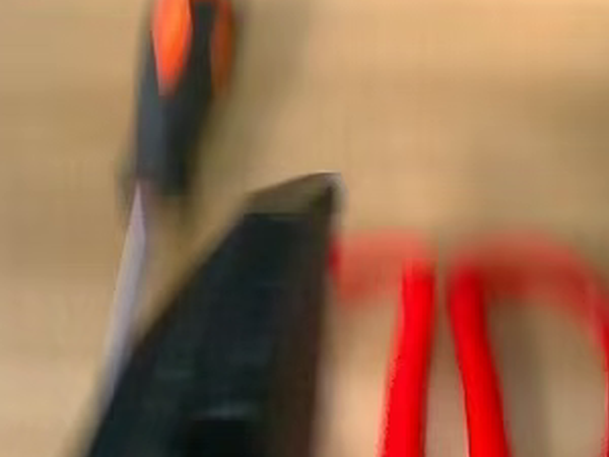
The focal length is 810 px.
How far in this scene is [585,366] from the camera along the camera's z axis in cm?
19.4

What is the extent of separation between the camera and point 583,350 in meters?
0.196

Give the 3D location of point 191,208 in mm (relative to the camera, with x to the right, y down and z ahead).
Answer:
(-31, -6, 237)

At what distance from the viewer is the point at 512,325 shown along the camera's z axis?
0.665 ft

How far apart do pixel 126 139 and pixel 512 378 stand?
13.3cm

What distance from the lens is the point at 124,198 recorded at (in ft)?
0.793

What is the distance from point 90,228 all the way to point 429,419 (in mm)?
110

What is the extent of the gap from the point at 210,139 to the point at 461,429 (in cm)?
11.1

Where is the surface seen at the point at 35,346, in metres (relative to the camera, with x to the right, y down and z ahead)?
(-0.070, 0.030, 0.232)

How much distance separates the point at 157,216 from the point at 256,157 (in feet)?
0.105

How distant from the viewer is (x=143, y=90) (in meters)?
0.240

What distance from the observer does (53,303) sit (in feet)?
0.772

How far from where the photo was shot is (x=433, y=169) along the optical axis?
22.4 centimetres

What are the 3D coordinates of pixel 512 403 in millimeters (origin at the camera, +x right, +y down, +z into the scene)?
(50, 42, 196)

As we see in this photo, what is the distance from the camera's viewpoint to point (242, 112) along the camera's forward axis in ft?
0.807

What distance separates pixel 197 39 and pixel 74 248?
0.069m

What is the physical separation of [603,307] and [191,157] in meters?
0.122

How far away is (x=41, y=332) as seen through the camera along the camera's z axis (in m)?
0.233
